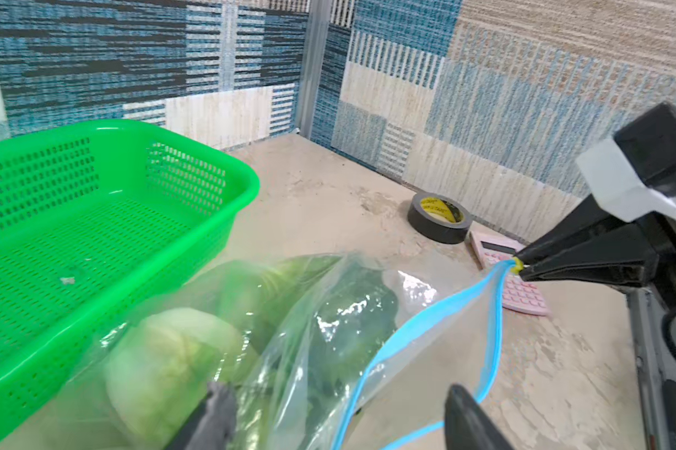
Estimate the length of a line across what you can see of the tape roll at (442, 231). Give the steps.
True size ≈ 10.1 cm
Edge pixels: (410, 206), (468, 231)
Size in the image = √((468 − 410)² + (231 − 206)²) = 63 px
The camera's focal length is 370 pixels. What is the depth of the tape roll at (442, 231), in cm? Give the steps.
Depth = focal length × true size ÷ size in the image = 370 × 10.1 ÷ 63 = 59.3 cm
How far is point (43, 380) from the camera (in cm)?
26.3
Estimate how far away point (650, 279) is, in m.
0.25
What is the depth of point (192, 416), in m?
0.08
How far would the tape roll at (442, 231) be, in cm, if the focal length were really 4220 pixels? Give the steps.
Depth = focal length × true size ÷ size in the image = 4220 × 10.1 ÷ 63 = 676.5 cm
